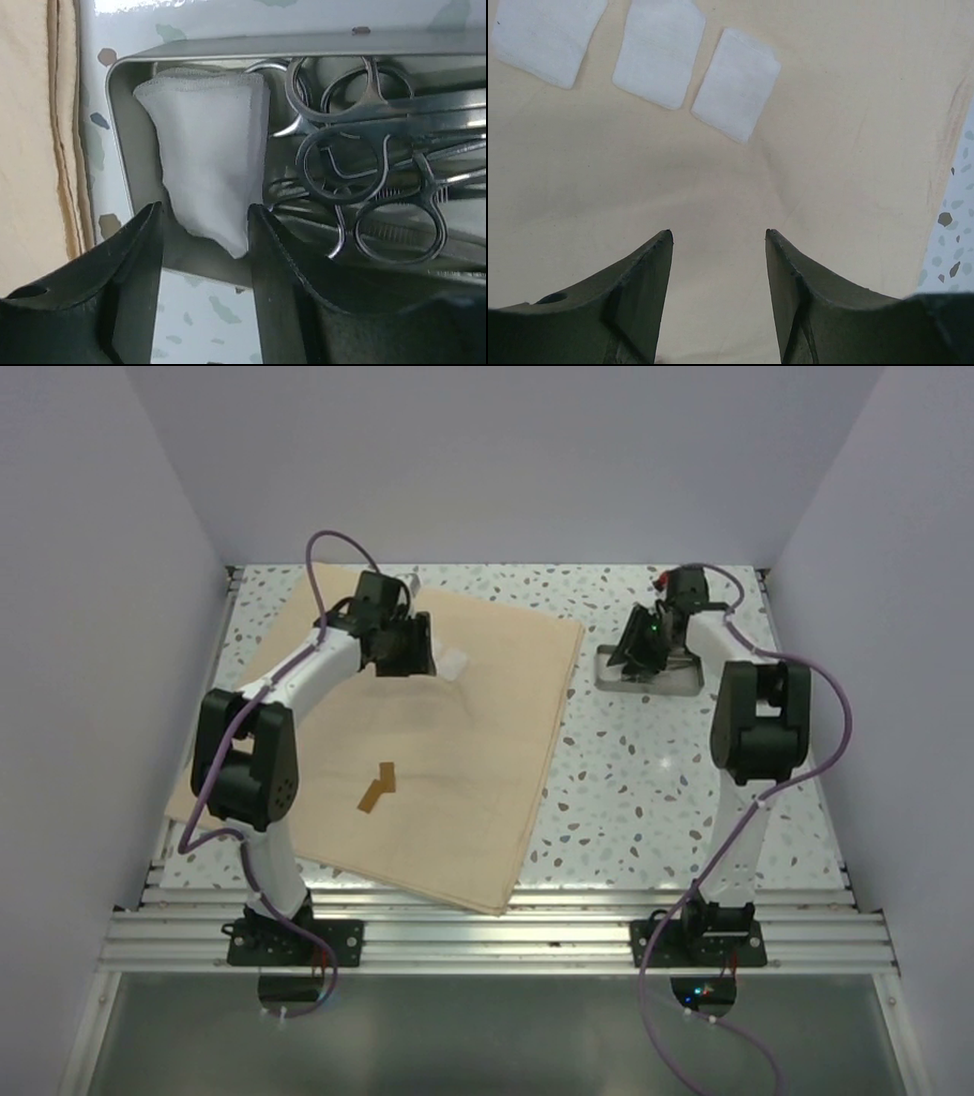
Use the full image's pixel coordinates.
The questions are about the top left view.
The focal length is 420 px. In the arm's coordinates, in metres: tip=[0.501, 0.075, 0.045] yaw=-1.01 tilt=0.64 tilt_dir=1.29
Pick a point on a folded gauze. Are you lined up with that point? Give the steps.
Folded gauze: at (206, 151)
Spot straight below the gripper: (219, 198)
Error right in the picture ≈ -0.006 m
Error up in the picture ≈ 0.018 m
Picture right, in the arm's axes = (cos(yaw), sin(yaw)) = (cos(-1.01), sin(-1.01)) = (0.532, -0.847)
Picture up, in the arm's axes = (-sin(yaw), cos(yaw)) = (0.847, 0.532)
Move = error right × picture right + error up × picture up = -0.006 × (0.532, -0.847) + 0.018 × (0.847, 0.532) = (0.012, 0.015) m
New position = tip + move = (0.501, 0.075) + (0.012, 0.015) = (0.513, 0.090) m
Distance to move = √(0.012² + 0.015²) = 0.019 m
Lined up (within 0.02 m)? 0.019 < 0.02, so yes
